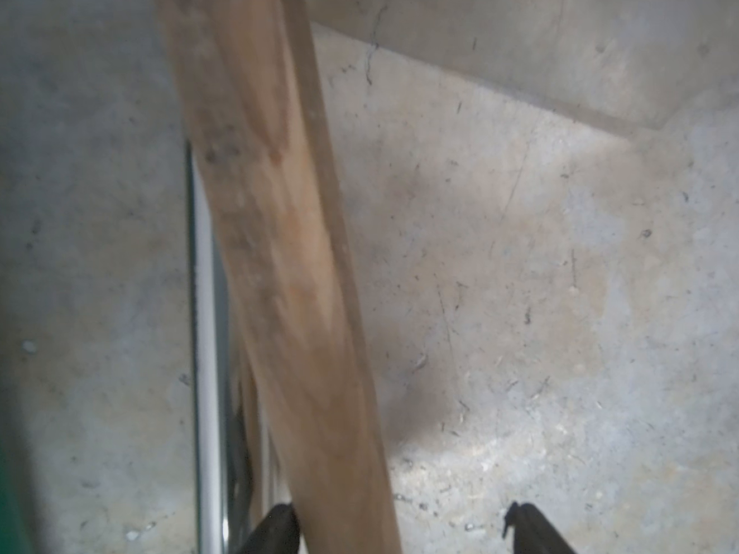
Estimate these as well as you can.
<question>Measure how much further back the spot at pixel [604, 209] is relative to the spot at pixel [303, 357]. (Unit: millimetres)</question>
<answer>From the viewpoint, the spot at pixel [604, 209] is farther than the spot at pixel [303, 357] by approximately 48 millimetres.</answer>
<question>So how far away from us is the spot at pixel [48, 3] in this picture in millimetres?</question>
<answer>Judging by eye, the spot at pixel [48, 3] is 112 millimetres from the camera.</answer>
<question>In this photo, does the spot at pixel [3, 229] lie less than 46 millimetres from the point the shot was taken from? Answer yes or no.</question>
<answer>No</answer>
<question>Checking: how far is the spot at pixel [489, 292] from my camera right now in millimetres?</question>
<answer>The distance between the lens and the spot at pixel [489, 292] is 121 millimetres.</answer>
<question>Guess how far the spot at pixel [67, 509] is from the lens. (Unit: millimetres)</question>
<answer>Along the camera's viewing axis, the spot at pixel [67, 509] is 119 millimetres out.</answer>
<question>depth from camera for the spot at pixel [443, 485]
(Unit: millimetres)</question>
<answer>The range from the camera to the spot at pixel [443, 485] is 123 millimetres.</answer>
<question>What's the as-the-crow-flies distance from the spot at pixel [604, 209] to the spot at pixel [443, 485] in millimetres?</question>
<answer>Going straight from the spot at pixel [604, 209] to the spot at pixel [443, 485] covers 103 millimetres.</answer>
